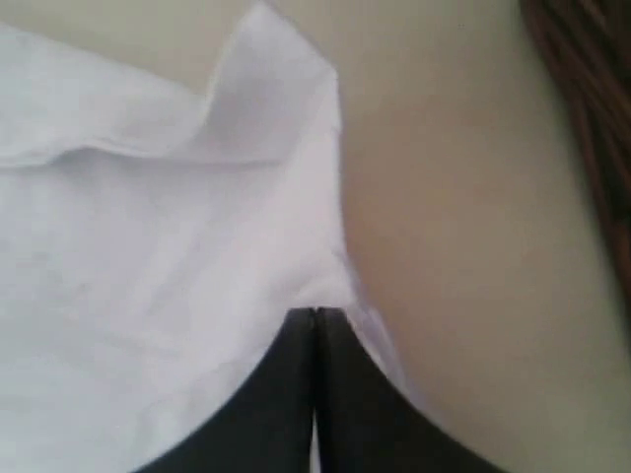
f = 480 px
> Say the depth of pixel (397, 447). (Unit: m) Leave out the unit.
0.064
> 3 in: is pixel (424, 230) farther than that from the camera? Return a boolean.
true
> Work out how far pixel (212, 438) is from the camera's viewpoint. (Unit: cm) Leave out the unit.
6.6
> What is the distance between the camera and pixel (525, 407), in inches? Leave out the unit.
6.5
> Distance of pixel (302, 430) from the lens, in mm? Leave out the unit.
68
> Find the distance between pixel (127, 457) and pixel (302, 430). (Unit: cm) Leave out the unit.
9.8
